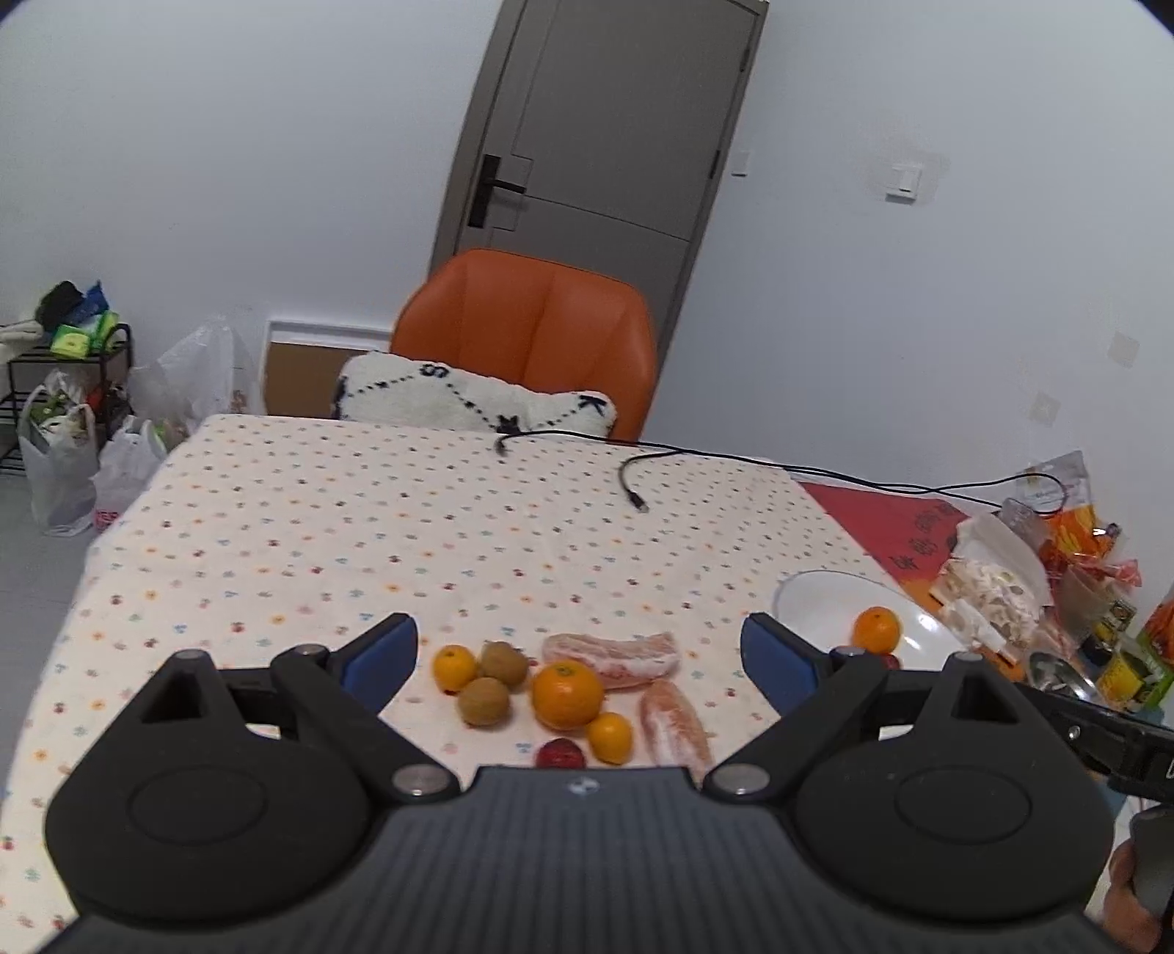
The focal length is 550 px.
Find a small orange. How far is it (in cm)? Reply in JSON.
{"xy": [569, 690], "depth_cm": 26.2}
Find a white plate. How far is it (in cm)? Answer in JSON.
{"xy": [817, 604], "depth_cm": 40.2}
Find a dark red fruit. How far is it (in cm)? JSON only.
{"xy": [560, 753], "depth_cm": 23.9}
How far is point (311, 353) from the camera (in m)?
1.452
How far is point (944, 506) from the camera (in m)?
0.832
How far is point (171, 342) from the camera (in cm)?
133.7
